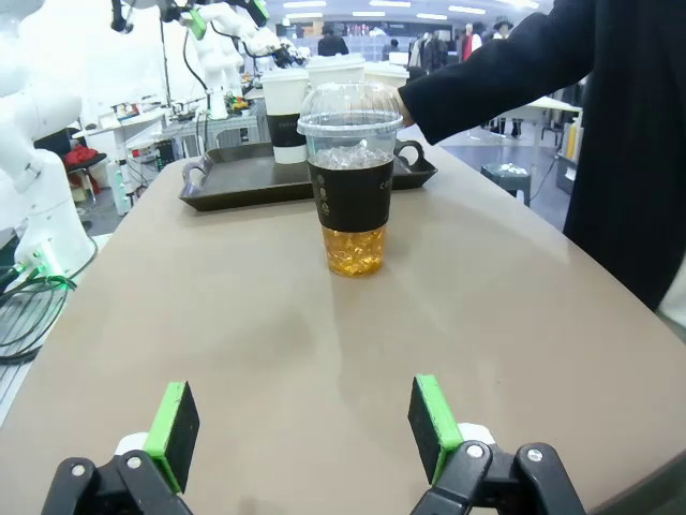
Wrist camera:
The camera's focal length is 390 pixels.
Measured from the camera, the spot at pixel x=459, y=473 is 3.1 in away.
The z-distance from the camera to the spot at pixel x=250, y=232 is 18.4 in.
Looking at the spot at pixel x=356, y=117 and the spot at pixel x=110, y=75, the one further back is the spot at pixel x=110, y=75.
